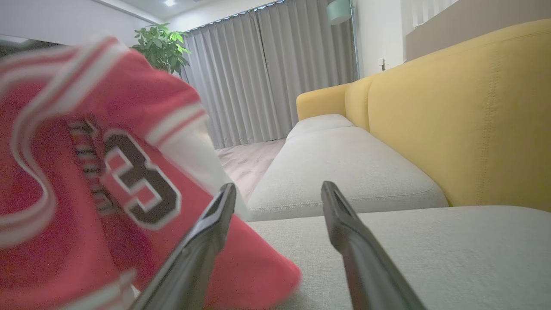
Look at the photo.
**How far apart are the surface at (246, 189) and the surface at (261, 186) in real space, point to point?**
My estimate is 97 centimeters.

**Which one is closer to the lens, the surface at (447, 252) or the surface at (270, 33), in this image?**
The surface at (447, 252) is closer.

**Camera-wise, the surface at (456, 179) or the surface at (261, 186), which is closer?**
The surface at (456, 179) is closer.

